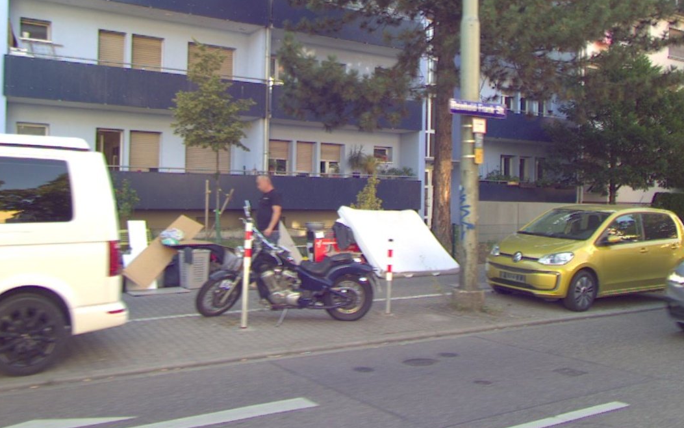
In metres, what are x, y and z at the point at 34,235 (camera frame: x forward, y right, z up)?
(5.37, -2.66, -0.18)

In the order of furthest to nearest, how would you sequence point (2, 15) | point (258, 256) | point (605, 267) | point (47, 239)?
point (2, 15), point (605, 267), point (258, 256), point (47, 239)

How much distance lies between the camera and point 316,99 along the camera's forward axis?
13.6 m

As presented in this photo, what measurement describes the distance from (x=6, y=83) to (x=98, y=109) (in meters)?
2.81

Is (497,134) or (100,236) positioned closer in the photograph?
(100,236)

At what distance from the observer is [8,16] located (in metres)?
16.4

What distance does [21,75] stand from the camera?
1567 centimetres

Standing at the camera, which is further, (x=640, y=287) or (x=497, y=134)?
(x=497, y=134)

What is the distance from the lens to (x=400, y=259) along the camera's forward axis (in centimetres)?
1214

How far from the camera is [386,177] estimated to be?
889 inches

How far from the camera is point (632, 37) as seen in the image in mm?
14231

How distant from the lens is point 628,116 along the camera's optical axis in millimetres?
22542

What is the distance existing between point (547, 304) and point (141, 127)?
535 inches

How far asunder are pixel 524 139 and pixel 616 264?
62.5ft

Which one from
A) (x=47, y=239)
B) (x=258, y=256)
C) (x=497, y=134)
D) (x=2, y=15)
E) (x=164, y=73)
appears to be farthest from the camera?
(x=497, y=134)

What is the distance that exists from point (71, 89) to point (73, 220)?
40.3 feet

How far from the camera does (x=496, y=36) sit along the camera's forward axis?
455 inches

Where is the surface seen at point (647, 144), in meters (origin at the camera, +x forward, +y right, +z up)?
(22.46, 10.38, 2.33)

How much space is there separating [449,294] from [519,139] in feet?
67.2

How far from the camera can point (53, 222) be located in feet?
18.0

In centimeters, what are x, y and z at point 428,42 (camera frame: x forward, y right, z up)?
(1441, 192, 371)

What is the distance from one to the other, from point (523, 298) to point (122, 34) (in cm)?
1392
